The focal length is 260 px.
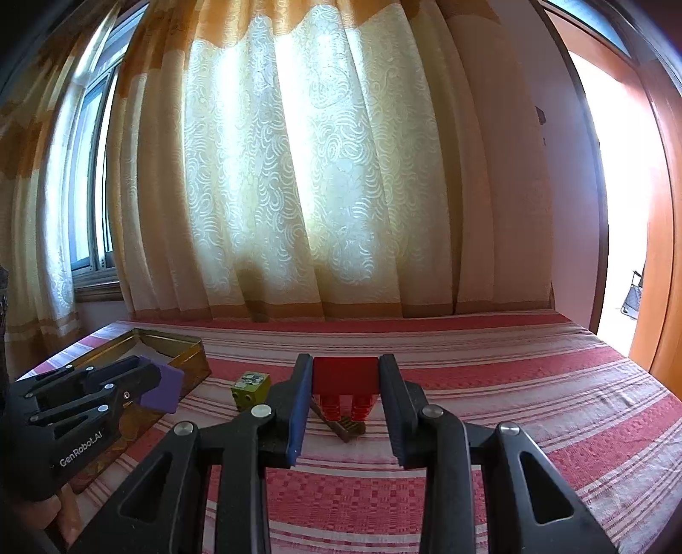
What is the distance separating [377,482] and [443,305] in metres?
0.383

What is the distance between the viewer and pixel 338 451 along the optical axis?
7.86 inches

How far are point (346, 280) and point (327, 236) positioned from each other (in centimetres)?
8.8

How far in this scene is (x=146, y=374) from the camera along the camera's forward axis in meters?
0.136

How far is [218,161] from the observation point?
45.1 cm

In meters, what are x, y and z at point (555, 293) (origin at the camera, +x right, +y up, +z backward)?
(0.510, -0.001, -0.481)

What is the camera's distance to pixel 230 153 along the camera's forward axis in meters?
0.452

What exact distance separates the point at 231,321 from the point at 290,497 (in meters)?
0.442

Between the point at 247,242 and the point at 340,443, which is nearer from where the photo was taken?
the point at 340,443

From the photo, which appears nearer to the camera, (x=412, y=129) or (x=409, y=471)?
(x=409, y=471)

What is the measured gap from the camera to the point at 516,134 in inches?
13.84

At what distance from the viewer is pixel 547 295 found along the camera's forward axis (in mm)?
456

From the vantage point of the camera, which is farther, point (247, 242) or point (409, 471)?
point (247, 242)

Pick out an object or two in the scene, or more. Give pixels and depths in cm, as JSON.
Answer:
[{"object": "red block", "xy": [345, 373], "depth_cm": 11.0}, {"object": "brown comb", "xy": [348, 426], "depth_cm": 21.2}]

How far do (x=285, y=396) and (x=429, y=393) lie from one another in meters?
0.233

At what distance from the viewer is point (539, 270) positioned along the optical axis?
439 millimetres

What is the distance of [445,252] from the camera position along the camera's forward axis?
448 millimetres

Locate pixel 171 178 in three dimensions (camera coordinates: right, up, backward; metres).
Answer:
(-0.367, 0.244, -0.428)
